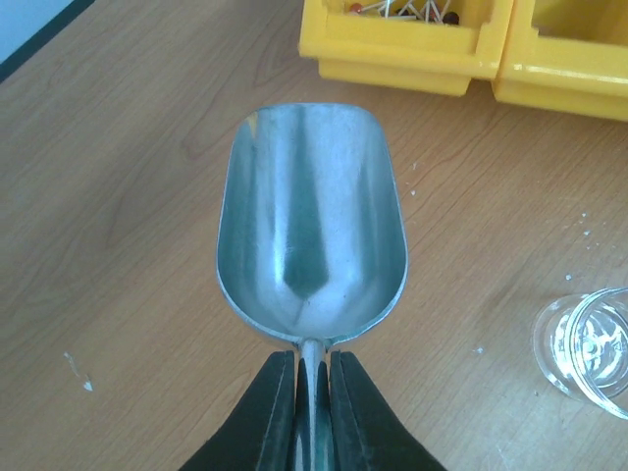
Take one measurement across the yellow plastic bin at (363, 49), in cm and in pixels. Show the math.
Real span: about 12.0 cm
Opposite edges: (299, 47), (502, 47)
Span in the image = 502 - 299 = 203 px
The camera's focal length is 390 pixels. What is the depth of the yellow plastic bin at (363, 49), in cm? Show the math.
Depth = focal length * real span / span in the image = 390 * 12.0 / 203 = 23.1 cm
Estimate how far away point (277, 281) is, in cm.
13.7
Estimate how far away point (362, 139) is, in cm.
15.0
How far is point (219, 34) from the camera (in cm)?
37.5
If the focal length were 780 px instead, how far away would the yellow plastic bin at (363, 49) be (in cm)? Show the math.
Depth = focal length * real span / span in the image = 780 * 12.0 / 203 = 46.1 cm
